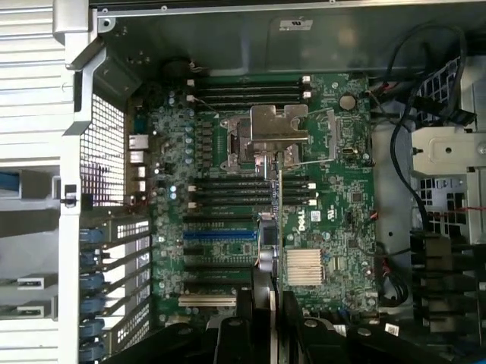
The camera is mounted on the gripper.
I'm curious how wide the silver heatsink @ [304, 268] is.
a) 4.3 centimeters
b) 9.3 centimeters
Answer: a
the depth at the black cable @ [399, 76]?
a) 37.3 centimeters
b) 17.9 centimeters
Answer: a
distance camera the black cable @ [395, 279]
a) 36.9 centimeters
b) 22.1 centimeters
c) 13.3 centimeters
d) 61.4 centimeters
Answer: a
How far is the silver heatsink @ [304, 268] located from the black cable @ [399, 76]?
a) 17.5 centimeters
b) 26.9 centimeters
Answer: b
